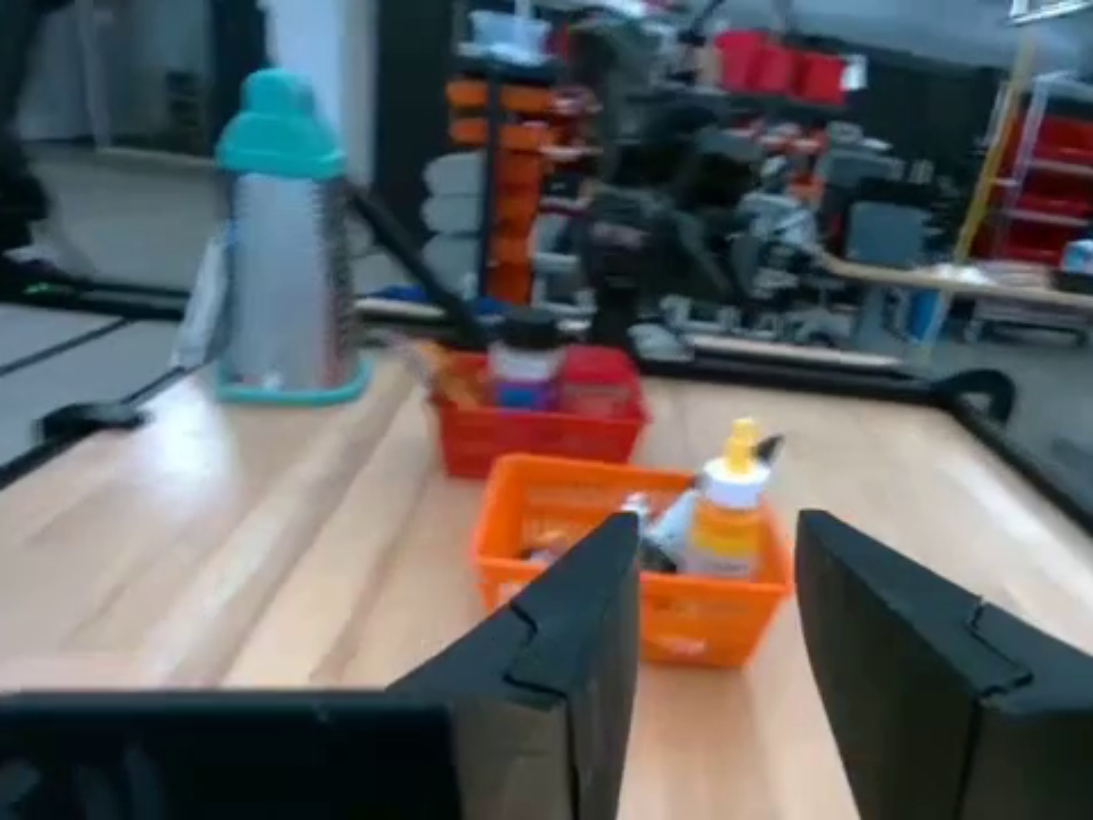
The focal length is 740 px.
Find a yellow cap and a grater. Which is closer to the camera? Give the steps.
Yellow cap: at (738, 465), depth ~ 34.7 cm
Grater: at (267, 258), depth ~ 50.8 cm
Comparison: 34.7 < 50.8
Answer: yellow cap
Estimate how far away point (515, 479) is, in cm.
40.1
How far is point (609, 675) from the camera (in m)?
0.073
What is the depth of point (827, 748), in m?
0.310
